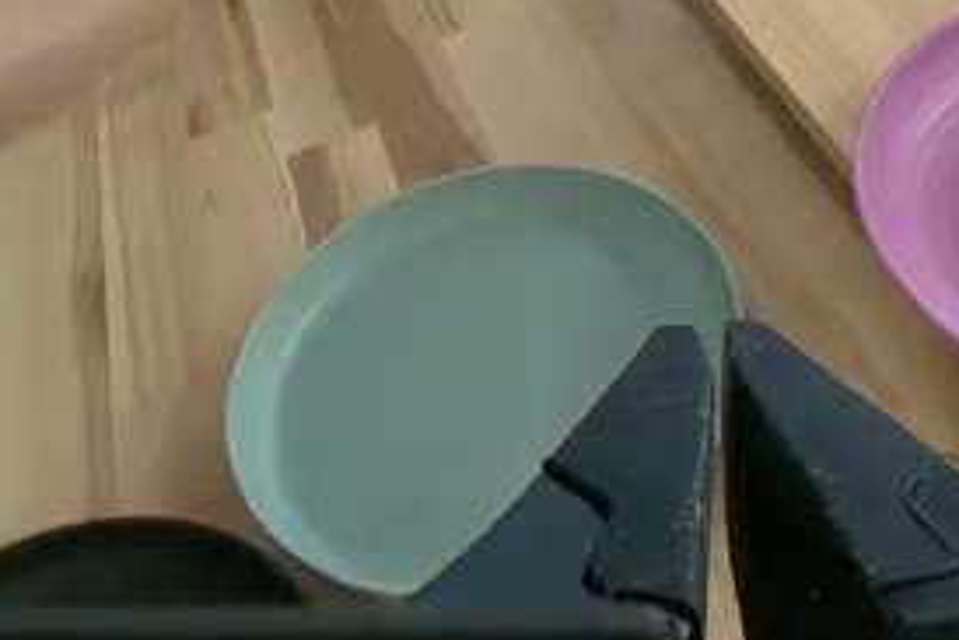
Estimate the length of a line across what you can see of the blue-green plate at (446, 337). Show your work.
Actual size ≈ 18.2 cm
Edges: (252, 511), (645, 190)
Size in pixels = √((645 − 252)² + (511 − 190)²) = 507 px
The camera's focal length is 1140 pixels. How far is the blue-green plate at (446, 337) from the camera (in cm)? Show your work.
Depth = focal length × actual size ÷ size in pixels = 1140 × 18.2 ÷ 507 = 40.9 cm
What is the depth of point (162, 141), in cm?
55.1
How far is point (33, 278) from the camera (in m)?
0.495
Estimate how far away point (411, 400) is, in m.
0.411
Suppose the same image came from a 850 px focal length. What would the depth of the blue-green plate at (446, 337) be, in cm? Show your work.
Depth = focal length × actual size ÷ size in pixels = 850 × 18.2 ÷ 507 = 30.5 cm
